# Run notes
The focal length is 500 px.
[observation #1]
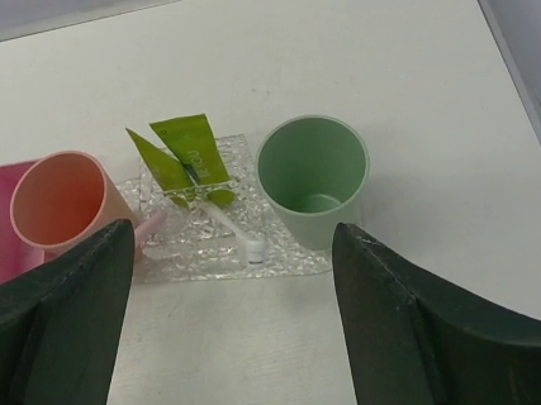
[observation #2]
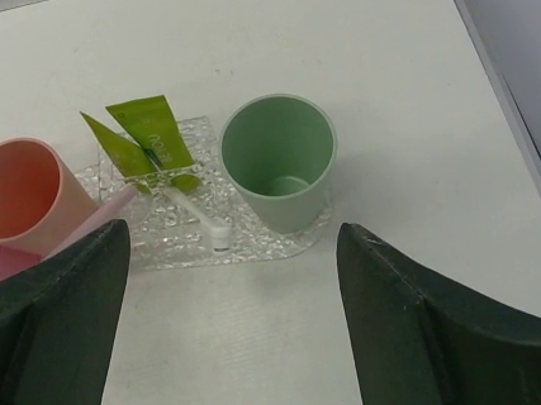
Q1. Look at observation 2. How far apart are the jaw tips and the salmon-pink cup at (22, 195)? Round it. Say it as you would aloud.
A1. thirty-six centimetres

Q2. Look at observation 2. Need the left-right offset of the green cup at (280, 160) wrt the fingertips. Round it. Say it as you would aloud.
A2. right by four centimetres

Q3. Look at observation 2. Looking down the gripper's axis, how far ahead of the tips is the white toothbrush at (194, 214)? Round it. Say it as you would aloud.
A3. twenty centimetres

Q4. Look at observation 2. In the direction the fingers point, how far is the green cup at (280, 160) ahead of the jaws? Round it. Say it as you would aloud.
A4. twenty-three centimetres

